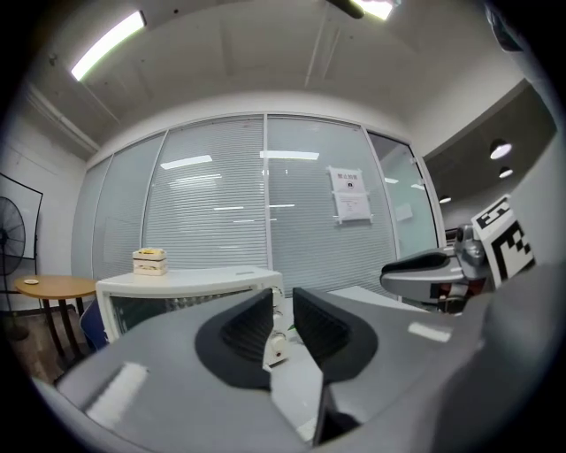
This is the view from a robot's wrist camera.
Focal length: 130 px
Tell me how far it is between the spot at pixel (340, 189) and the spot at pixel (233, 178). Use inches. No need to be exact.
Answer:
33 in.
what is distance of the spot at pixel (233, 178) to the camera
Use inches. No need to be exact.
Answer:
37 in.
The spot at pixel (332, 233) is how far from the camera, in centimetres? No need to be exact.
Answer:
94 cm.
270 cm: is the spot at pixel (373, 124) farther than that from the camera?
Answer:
Nope.
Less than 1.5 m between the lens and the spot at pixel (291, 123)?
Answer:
Yep.
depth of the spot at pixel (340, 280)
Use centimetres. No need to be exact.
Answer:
88 cm.
